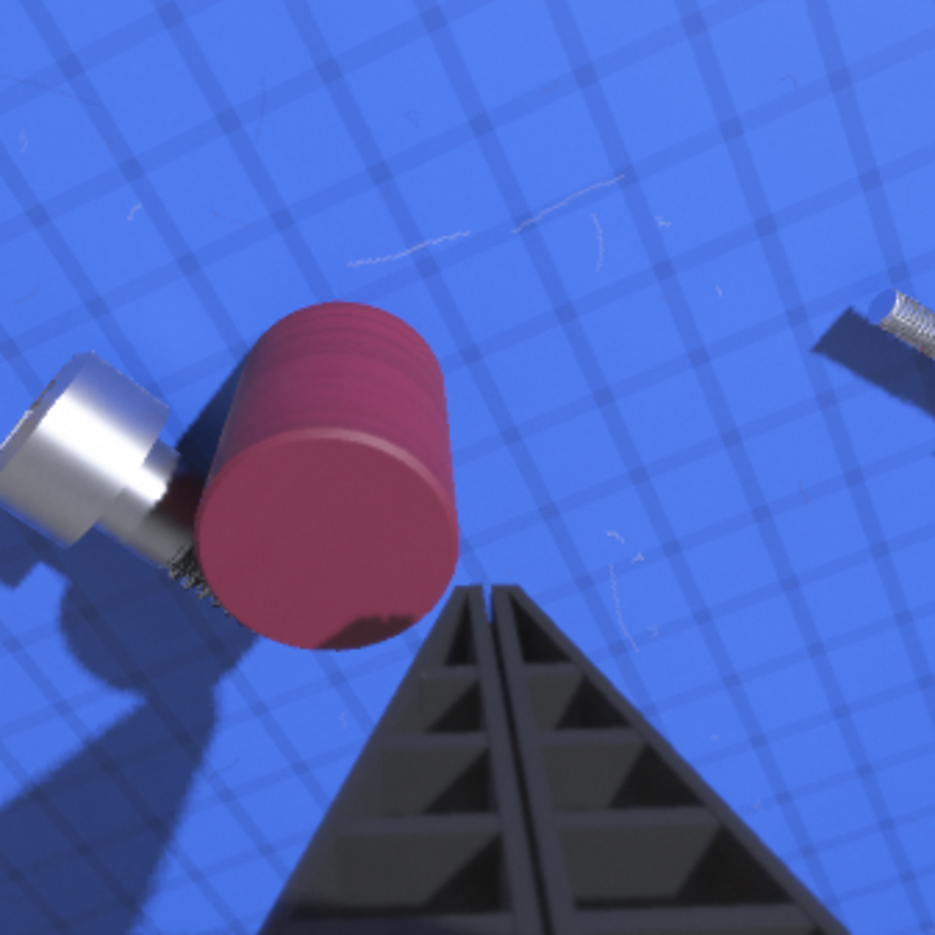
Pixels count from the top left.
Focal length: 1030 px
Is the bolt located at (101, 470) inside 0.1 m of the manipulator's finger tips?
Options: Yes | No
Yes
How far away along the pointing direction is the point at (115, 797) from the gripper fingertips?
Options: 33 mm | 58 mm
58 mm
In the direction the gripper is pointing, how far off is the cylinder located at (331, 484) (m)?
0.013 m
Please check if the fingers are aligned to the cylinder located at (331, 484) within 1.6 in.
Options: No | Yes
Yes
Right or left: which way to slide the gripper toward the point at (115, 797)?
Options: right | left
left
